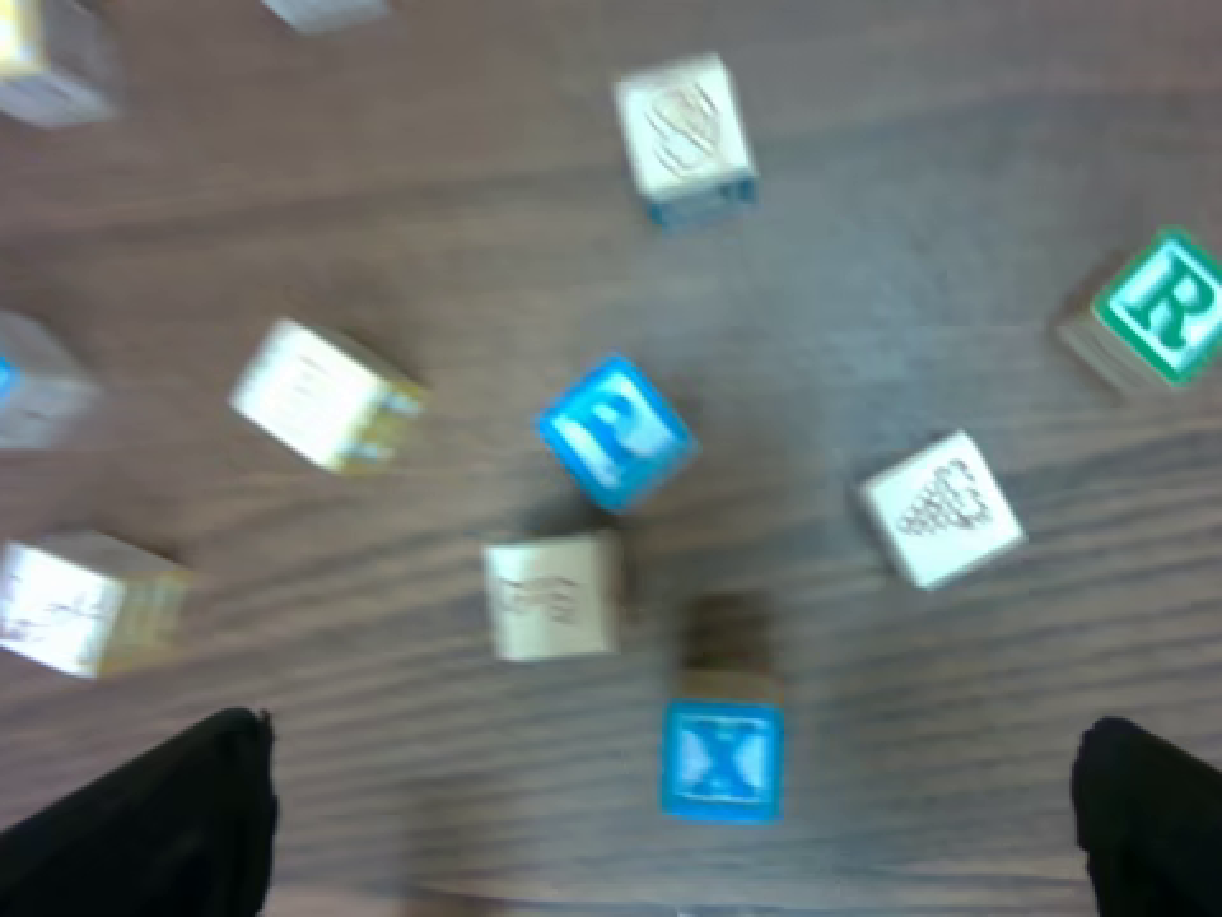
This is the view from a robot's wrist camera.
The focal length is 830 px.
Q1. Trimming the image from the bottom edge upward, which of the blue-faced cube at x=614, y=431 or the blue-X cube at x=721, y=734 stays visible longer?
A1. The blue-faced cube

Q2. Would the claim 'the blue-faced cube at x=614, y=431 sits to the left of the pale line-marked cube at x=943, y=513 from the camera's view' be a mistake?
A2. No

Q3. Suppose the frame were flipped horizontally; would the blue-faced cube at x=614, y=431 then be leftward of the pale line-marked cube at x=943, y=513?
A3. No

